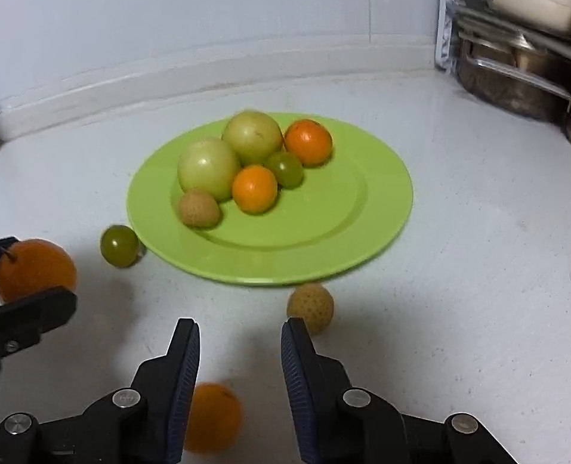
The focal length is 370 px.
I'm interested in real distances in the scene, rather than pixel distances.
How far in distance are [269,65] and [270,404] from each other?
0.447 meters

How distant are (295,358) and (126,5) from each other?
47.5 centimetres

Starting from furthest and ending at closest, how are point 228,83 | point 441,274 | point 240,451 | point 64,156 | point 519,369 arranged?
point 228,83
point 64,156
point 441,274
point 519,369
point 240,451

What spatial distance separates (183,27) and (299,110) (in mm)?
198

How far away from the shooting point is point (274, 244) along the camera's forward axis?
0.241m

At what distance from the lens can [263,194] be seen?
0.817ft

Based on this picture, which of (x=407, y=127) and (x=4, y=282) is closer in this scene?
(x=4, y=282)

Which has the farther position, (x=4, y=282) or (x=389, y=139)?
(x=389, y=139)

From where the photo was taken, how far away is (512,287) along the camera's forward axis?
0.214 meters

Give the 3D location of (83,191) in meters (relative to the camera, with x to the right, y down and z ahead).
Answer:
(-0.187, -0.039, 0.304)

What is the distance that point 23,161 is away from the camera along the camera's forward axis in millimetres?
361

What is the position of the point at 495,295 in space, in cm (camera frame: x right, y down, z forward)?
(13.9, 4.1, 21.0)

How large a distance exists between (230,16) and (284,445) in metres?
0.484

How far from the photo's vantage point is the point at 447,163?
1.071 feet

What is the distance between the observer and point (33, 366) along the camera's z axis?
0.171m

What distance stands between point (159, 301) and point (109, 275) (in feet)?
0.154

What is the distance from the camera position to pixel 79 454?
5.3cm

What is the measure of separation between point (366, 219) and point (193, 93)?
0.339 m

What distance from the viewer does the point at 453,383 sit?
16.9cm

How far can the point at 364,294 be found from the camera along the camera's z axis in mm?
216

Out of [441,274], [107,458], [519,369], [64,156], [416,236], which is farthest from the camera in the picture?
[64,156]

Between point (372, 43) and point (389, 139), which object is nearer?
point (389, 139)

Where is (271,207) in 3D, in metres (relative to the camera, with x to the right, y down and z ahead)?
(-0.010, -0.018, 0.271)
